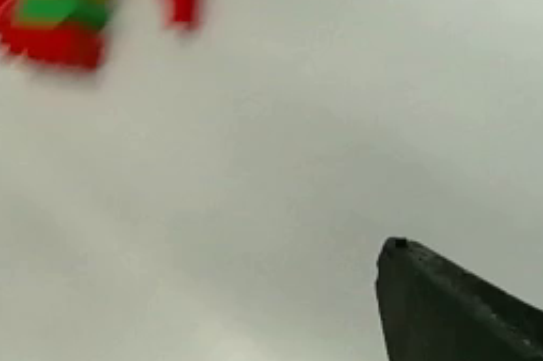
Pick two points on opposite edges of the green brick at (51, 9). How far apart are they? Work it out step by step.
Real size ≈ 5.8 cm
Edge pixels: (16, 7), (110, 13)
Size in the image = √((110 - 16)² + (13 - 7)²) = 94 px
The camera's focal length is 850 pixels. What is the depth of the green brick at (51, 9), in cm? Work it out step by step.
Distance = focal length × real size / size in the image = 850 × 5.8 / 94 = 52.4 cm
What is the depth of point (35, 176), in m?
0.52
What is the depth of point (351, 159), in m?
0.40
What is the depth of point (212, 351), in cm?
42.8
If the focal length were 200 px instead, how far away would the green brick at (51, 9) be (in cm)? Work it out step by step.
Distance = focal length × real size / size in the image = 200 × 5.8 / 94 = 12.3 cm
